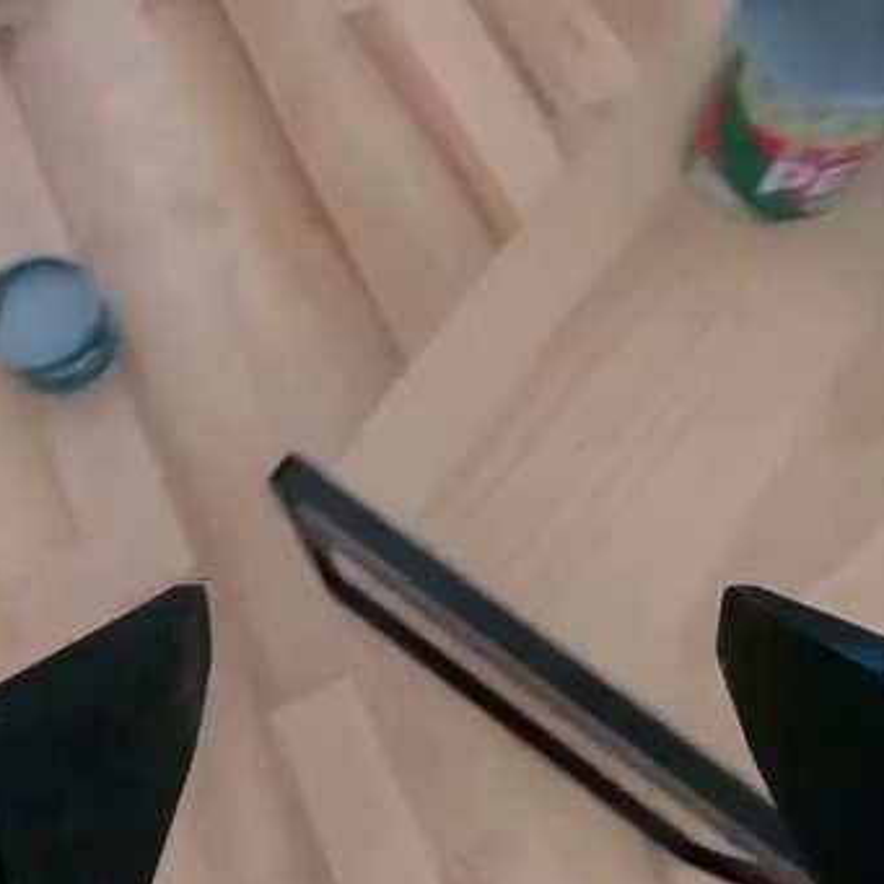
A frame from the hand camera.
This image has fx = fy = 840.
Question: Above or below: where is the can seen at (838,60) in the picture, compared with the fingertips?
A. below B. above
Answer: B.

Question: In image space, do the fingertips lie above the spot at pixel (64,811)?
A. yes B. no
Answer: A.

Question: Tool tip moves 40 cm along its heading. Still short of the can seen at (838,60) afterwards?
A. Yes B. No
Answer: B.

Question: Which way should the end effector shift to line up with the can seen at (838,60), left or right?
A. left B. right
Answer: B.

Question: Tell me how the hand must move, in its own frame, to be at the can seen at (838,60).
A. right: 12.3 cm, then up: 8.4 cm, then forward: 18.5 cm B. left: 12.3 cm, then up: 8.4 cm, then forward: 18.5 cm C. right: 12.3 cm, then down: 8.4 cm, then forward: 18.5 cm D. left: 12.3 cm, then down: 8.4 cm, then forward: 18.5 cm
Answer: A.

